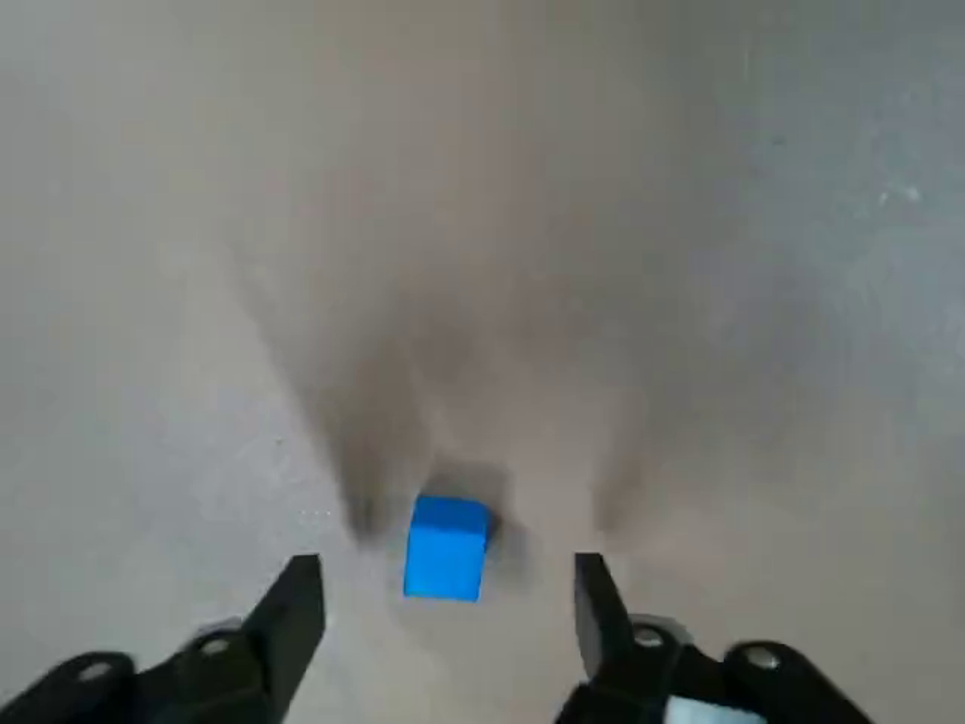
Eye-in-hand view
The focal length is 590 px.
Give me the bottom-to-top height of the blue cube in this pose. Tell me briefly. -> In this pose, the height of the blue cube is 1.5 centimeters.
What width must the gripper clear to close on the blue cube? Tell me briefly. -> The blue cube measures 2.0 centimeters across.
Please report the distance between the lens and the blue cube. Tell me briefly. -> Seen from the camera, the blue cube lies at a depth of 15.2 centimeters.
